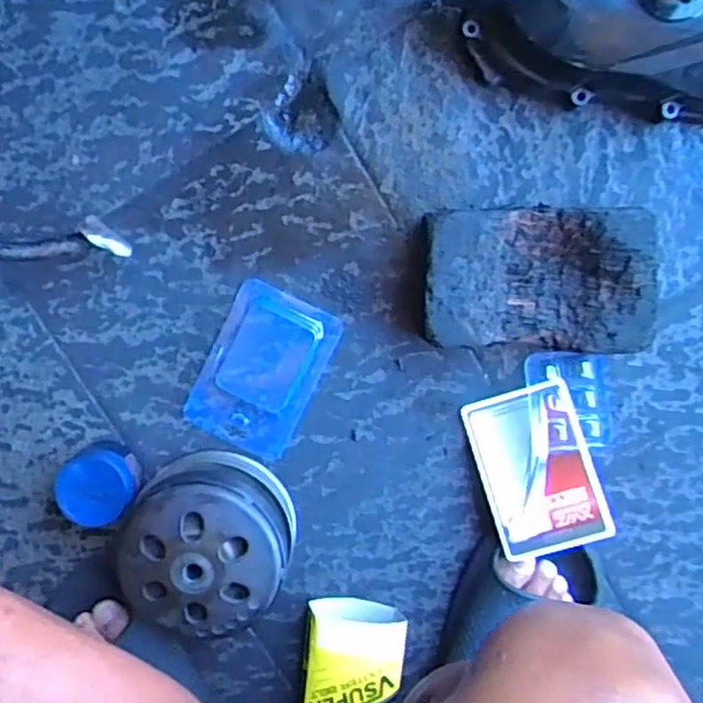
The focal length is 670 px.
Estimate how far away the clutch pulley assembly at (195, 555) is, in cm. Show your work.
Opposite edges: (205, 450), (205, 638)
Real span ≈ 15.4 cm
Apparent span = 638 - 450 = 188 px
Depth = focal length · real span / apparent span = 670 · 15.4 / 188 = 54.9 cm
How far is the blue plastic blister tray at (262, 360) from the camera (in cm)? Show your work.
Opposite edges: (298, 299), (229, 443)
Real span ≈ 13.5 cm
Apparent span = √((298 - 229)² + (443 - 299)²) = 160 px
Depth = focal length · real span / apparent span = 670 · 13.5 / 160 = 56.5 cm
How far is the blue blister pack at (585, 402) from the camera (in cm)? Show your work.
Opposite edges: (591, 355), (591, 448)
Real span ≈ 7.8 cm
Apparent span = 448 - 355 = 93 px
Depth = focal length · real span / apparent span = 670 · 7.8 / 93 = 56.2 cm
